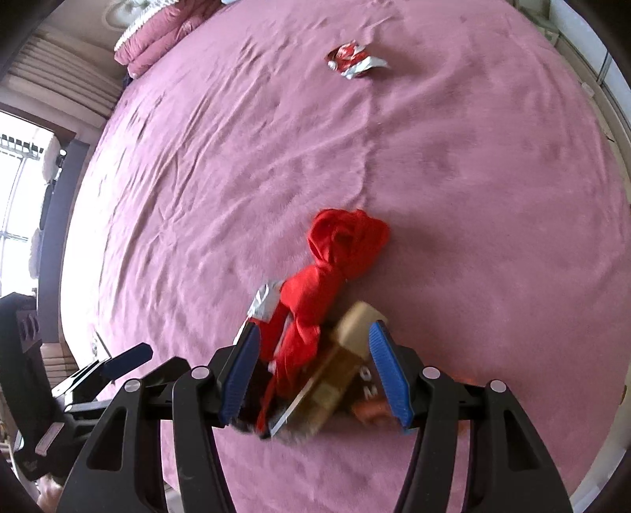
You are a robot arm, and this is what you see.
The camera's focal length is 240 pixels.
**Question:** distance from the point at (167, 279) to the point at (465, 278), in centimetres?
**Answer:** About 36 centimetres.

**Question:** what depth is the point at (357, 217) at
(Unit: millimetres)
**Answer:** Depth: 180 millimetres.

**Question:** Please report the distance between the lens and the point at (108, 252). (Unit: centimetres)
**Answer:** I'd say 43 centimetres.

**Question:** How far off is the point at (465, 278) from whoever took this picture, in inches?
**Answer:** About 6 inches.

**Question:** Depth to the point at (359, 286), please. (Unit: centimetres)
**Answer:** Close to 20 centimetres.

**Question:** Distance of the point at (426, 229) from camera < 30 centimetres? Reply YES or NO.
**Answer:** YES

